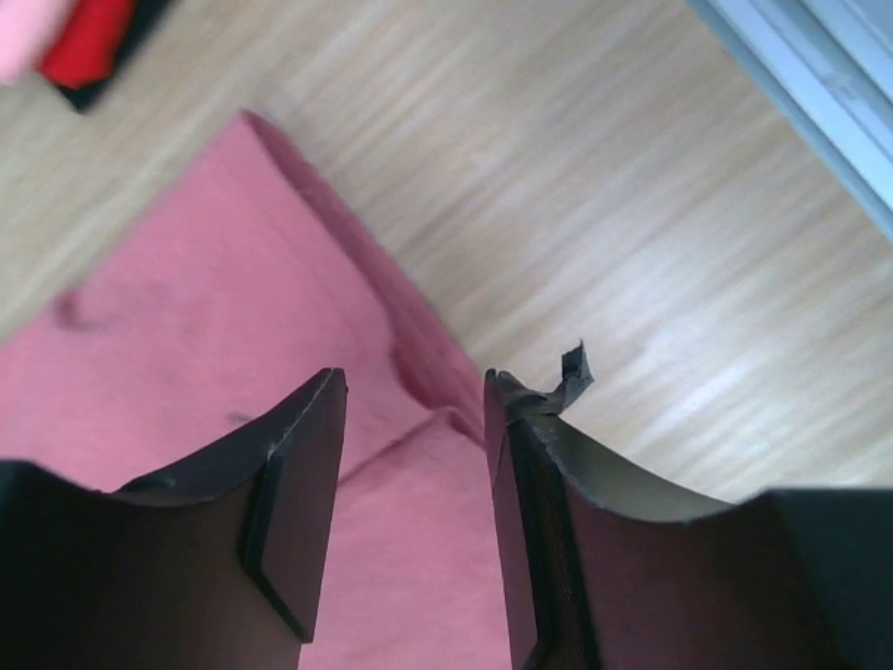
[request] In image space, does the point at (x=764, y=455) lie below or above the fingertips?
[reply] Below.
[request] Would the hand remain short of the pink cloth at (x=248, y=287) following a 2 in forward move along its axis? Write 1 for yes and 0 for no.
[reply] 1
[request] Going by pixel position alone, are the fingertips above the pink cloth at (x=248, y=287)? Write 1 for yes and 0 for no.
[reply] 0.
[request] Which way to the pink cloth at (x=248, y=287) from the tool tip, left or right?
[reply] Left.
